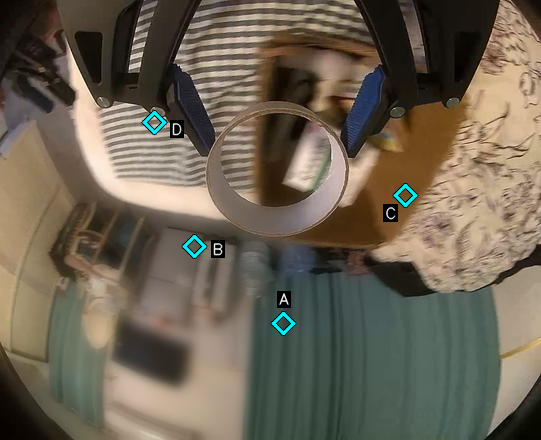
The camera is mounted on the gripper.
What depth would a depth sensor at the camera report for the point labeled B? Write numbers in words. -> One hundred sixty-one centimetres.
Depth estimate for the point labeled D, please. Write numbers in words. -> Thirty-one centimetres.
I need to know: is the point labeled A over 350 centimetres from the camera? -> No.
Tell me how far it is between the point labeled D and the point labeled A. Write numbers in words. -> One hundred ninety-one centimetres.
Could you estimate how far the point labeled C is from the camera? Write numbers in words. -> Twenty-six centimetres.
